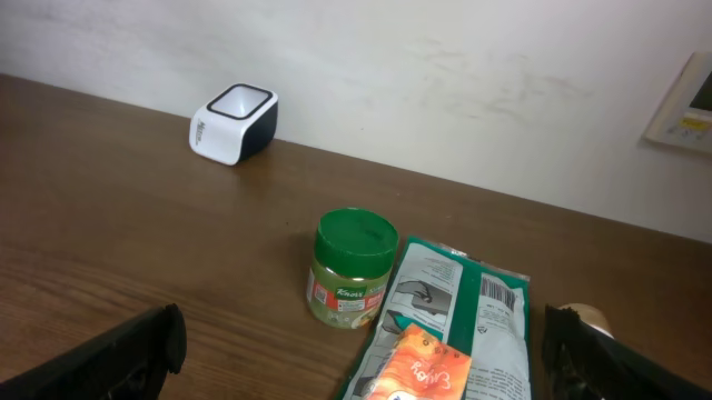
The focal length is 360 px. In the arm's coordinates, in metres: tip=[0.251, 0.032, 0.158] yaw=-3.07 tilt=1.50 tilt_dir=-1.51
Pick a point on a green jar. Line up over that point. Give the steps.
Green jar: pixel (357, 237)
Spot straight below the gripper: below the image
Offset right in the image ≈ 0.016 m
Offset up in the image ≈ 0.160 m
Image right, in the arm's axes = (cos(yaw), sin(yaw)) = (cos(-3.07), sin(-3.07)) = (-0.997, -0.072)
Image up, in the arm's axes = (-sin(yaw), cos(yaw)) = (0.072, -0.997)
Move = offset right * image right + offset up * image up = 0.016 * (-0.997, -0.072) + 0.160 * (0.072, -0.997) = (-0.004, -0.161) m
Target = tip + move = (0.251, 0.032) + (-0.004, -0.161) = (0.247, -0.129) m
Distance to move = sqrt((-0.004)^2 + (-0.161)^2) = 0.161 m
Lined up already (within 0.02 m)? 0.161 >= 0.02, so no
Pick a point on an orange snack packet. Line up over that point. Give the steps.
Orange snack packet: pixel (426, 367)
Spot straight below the gripper: below the image
Offset right in the image ≈ 0.070 m
Offset up in the image ≈ 0.089 m
Image right, in the arm's axes = (cos(yaw), sin(yaw)) = (cos(-3.07), sin(-3.07)) = (-0.997, -0.072)
Image up, in the arm's axes = (-sin(yaw), cos(yaw)) = (0.072, -0.997)
Move = offset right * image right + offset up * image up = 0.070 * (-0.997, -0.072) + 0.089 * (0.072, -0.997) = (-0.063, -0.094) m
Target = tip + move = (0.251, 0.032) + (-0.063, -0.094) = (0.188, -0.062) m
Distance to move = sqrt((-0.063)^2 + (-0.094)^2) = 0.113 m
Lined up already (within 0.02 m)? 0.113 >= 0.02, so no
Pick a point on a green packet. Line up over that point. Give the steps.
Green packet: pixel (453, 295)
Spot straight below the gripper: below the image
Offset right in the image ≈ 0.119 m
Offset up in the image ≈ 0.188 m
Image right, in the arm's axes = (cos(yaw), sin(yaw)) = (cos(-3.07), sin(-3.07)) = (-0.997, -0.072)
Image up, in the arm's axes = (-sin(yaw), cos(yaw)) = (0.072, -0.997)
Move = offset right * image right + offset up * image up = 0.119 * (-0.997, -0.072) + 0.188 * (0.072, -0.997) = (-0.105, -0.196) m
Target = tip + move = (0.251, 0.032) + (-0.105, -0.196) = (0.146, -0.164) m
Distance to move = sqrt((-0.105)^2 + (-0.196)^2) = 0.222 m
Lined up already (within 0.02 m)? 0.222 >= 0.02, so no
